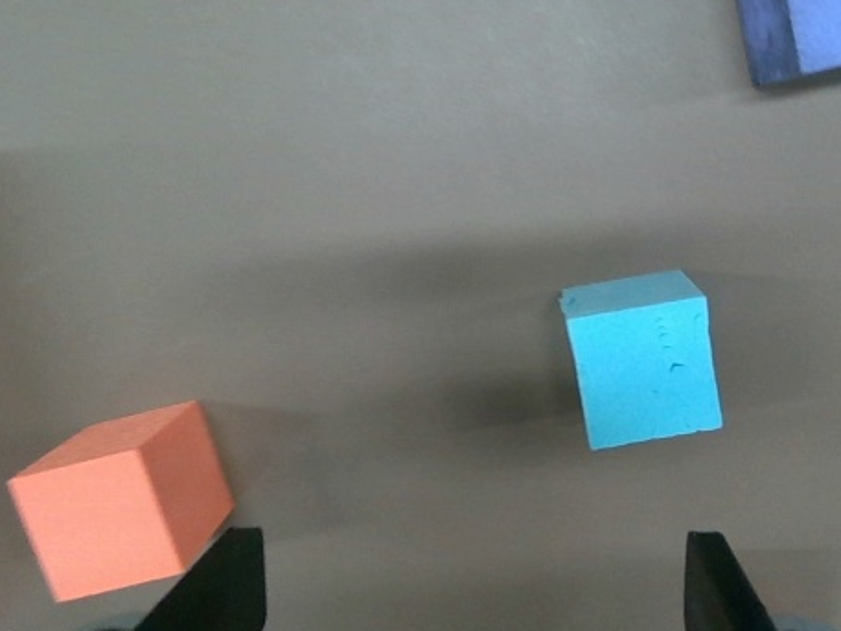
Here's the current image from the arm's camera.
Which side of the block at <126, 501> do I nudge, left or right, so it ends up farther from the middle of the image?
right
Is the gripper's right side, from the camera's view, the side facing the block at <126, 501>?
no
